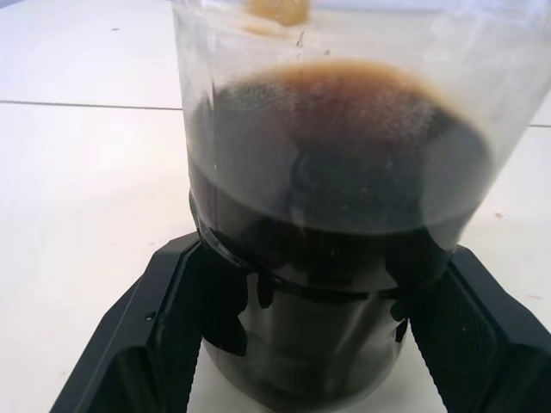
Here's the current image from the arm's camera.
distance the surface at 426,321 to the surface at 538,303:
76 mm
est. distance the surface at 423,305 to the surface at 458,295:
11 mm
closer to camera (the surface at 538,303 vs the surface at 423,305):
The surface at 423,305
